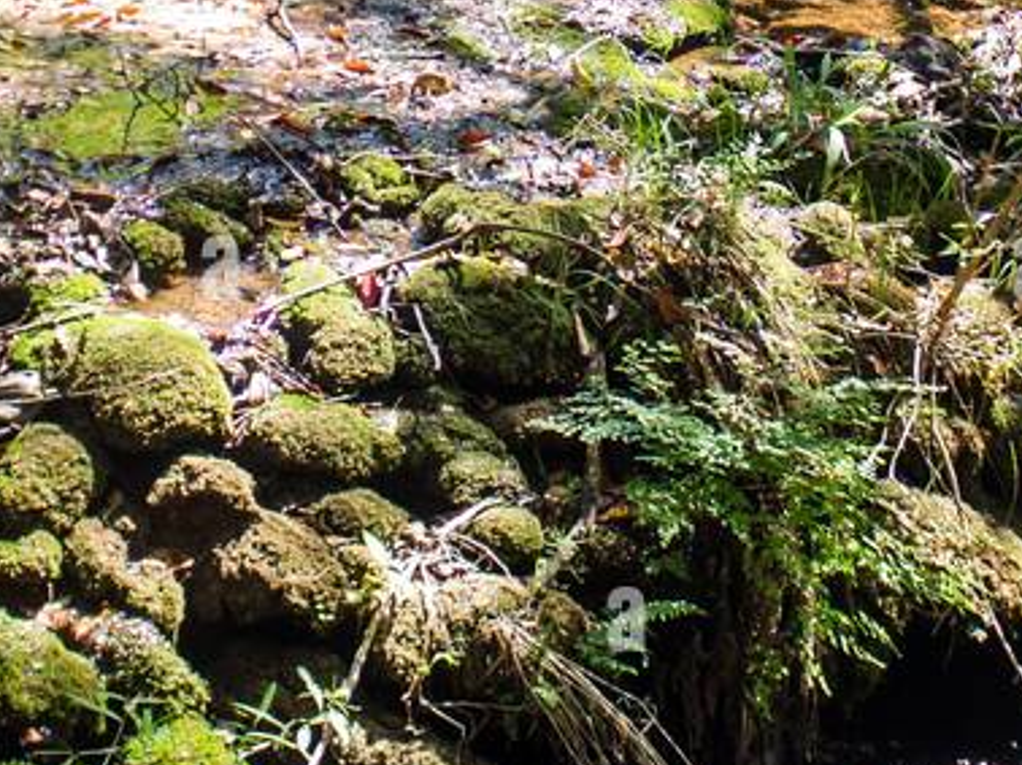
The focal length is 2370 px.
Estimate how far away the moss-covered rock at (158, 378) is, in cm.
453.3
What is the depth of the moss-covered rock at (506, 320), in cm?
495.7
